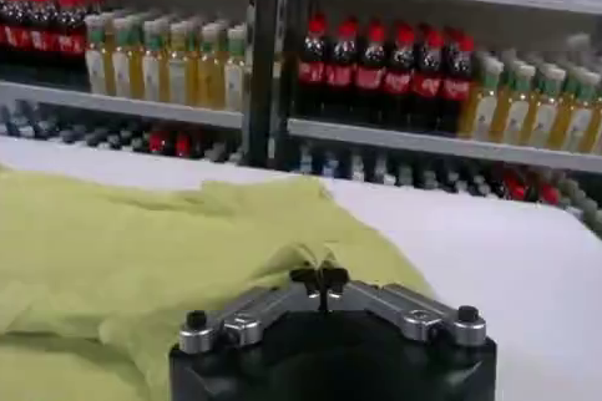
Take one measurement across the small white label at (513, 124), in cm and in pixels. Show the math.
Actual size ≈ 10.7 cm
Edges: (508, 143), (521, 101)
Apparent size = √((521 − 508)² + (143 − 101)²) = 44 px
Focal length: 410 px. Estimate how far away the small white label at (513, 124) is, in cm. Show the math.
Depth = focal length × actual size / apparent size = 410 × 10.7 / 44 = 99.7 cm
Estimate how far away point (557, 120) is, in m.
1.006
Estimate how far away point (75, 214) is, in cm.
41.8
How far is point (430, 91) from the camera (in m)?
1.009
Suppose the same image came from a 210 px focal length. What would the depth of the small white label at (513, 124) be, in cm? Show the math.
Depth = focal length × actual size / apparent size = 210 × 10.7 / 44 = 51.1 cm
